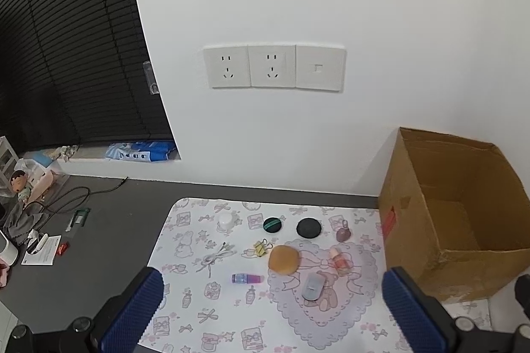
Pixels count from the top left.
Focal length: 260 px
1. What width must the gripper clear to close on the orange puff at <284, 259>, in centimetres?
~6.4 cm
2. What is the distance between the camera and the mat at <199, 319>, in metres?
~0.445 m
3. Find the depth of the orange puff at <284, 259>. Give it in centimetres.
~51.2 cm
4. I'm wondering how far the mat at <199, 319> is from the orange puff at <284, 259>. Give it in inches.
~8.2 in
